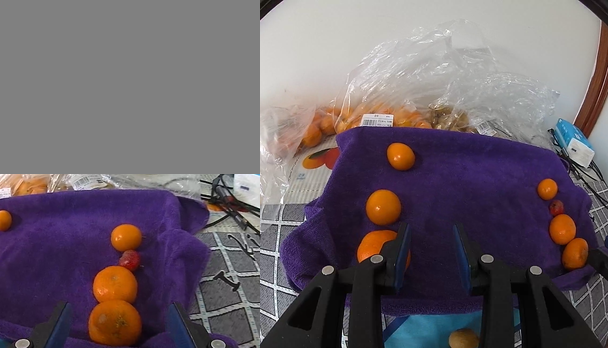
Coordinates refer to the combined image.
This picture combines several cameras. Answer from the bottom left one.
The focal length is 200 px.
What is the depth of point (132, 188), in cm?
25.9
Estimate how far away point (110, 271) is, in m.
0.17
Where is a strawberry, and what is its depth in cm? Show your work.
Location: (129, 261)
Edge pixels: (122, 255), (140, 264)
Apparent size = √((140 - 122)² + (264 - 255)²) = 20 px
Physical size ≈ 1.9 cm
Distance from the camera = focal length × physical size / apparent size = 200 × 1.9 / 20 = 19.0 cm
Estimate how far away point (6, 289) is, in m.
0.20
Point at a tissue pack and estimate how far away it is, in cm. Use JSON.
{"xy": [258, 183], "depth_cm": 24.6}
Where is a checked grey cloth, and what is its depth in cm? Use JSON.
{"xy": [245, 293], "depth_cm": 16.9}
